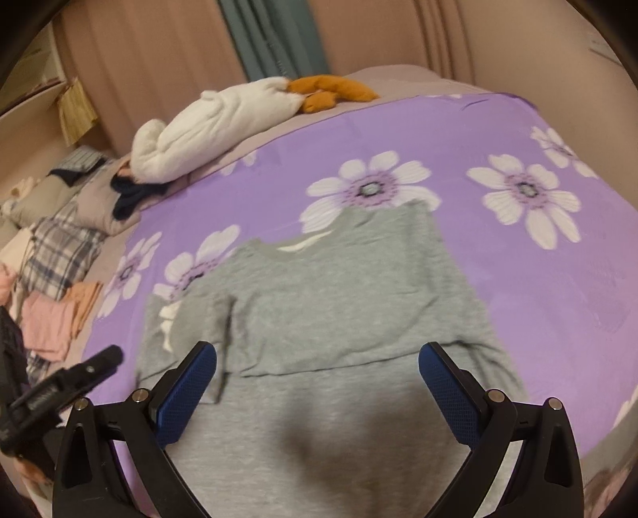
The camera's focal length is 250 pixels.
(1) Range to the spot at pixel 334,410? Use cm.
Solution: 19.0cm
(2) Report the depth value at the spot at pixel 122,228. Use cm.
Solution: 66.6cm
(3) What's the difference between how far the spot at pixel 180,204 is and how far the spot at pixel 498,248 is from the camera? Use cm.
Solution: 35.3cm
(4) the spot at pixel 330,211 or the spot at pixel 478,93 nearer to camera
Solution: the spot at pixel 330,211
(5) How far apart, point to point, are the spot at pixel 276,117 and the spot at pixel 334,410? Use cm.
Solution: 70.9cm
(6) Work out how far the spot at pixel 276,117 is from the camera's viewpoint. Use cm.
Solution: 59.7cm
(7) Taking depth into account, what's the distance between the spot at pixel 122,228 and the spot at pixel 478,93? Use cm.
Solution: 124.5cm
